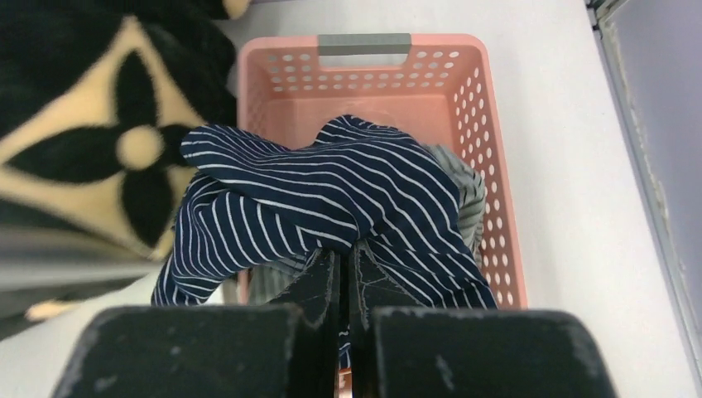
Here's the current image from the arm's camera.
Subtracting the depth of the navy striped briefs at (331, 186) from that of the pink basket at (389, 68) gives 0.20 metres.
Looking at the spot at (420, 60) and the spot at (437, 135), the one further back is the spot at (437, 135).
Looking at the spot at (392, 230) and the spot at (569, 324), the one further back is the spot at (392, 230).
The distance between the lens and the spot at (661, 92) is 0.40 metres.
Measured in 3D, the distance from the navy striped briefs at (331, 186) to the pink basket at (389, 68) is 0.23 metres.
From the lens, the spot at (637, 22) is about 0.42 metres away.
In this image, the depth of the spot at (282, 250) is roughly 0.13 metres.
The distance from the spot at (637, 22) to the spot at (437, 135) is 0.29 metres.
